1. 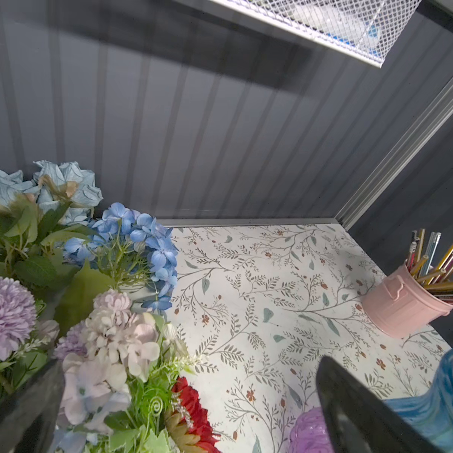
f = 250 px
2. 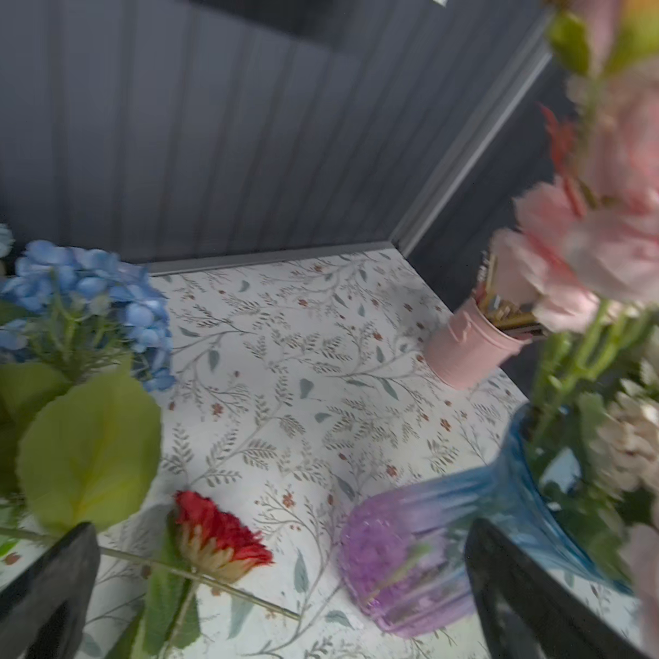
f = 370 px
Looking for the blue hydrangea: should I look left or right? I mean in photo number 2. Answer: left
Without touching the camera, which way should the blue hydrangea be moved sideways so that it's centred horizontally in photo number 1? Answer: right
